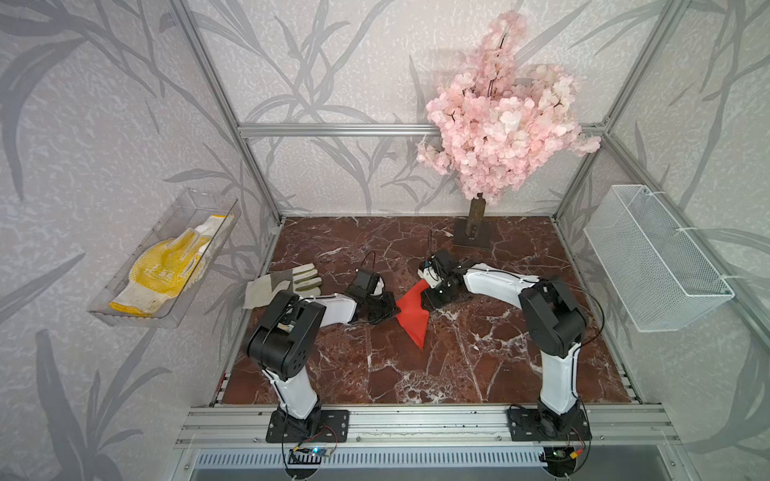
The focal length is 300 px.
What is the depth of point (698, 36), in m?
0.686
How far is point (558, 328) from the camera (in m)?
0.523
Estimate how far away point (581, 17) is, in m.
0.756
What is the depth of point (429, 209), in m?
1.263
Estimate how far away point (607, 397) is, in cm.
79.9
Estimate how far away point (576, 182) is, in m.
1.115
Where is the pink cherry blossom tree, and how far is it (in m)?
(499, 127), 0.610 m
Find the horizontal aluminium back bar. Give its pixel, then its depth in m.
(248, 130), 0.954 m
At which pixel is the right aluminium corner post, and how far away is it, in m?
(673, 10), 0.716 m
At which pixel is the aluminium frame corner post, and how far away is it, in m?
(186, 7), 0.718 m
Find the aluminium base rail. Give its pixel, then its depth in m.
(204, 427), 0.769 m
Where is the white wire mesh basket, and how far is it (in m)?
(667, 285), 0.619 m
